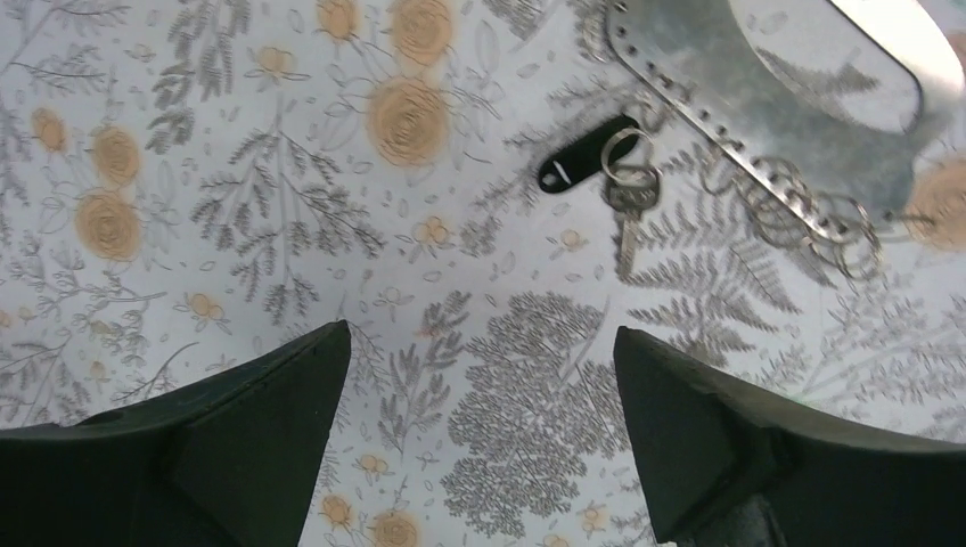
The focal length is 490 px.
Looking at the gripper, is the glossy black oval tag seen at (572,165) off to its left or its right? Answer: right
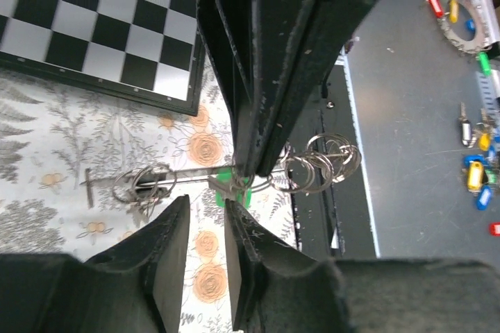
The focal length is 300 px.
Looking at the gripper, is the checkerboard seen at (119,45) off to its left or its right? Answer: left
